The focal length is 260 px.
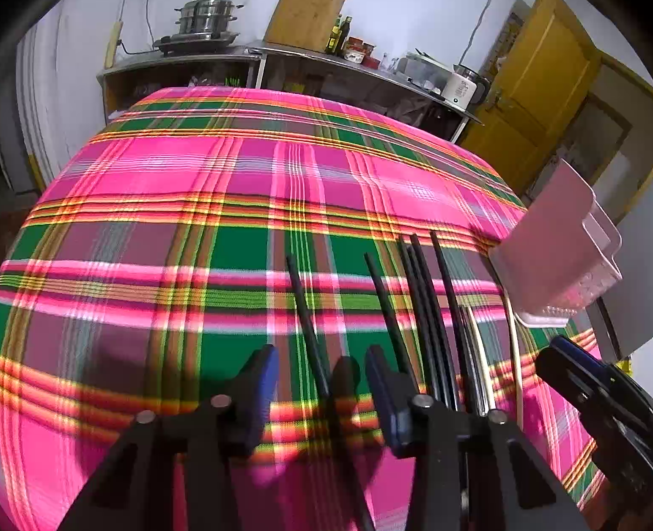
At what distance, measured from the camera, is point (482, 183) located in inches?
15.48

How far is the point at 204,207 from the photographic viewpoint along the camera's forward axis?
0.559 ft

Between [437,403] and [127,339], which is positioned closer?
[437,403]

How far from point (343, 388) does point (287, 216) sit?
124 mm

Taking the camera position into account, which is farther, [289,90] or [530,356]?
[289,90]

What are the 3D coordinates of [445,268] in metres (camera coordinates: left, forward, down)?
(-0.099, 0.201, 0.001)

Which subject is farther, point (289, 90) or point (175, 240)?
point (289, 90)

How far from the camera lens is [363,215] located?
214mm

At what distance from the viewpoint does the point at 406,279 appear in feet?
0.602

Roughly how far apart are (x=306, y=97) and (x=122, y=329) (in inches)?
18.29

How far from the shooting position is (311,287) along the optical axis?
0.156 m

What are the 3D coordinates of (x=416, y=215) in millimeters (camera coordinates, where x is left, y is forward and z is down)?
(-87, 238, -50)

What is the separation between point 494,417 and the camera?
0.197 feet

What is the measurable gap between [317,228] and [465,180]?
30.6cm

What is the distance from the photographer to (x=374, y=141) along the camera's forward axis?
325 mm

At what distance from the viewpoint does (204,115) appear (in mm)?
266

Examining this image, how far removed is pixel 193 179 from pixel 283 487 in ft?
0.715

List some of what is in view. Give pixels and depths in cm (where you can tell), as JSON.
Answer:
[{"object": "yellow door", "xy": [538, 73]}, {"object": "pink plaid tablecloth", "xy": [199, 166], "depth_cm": 19.7}]
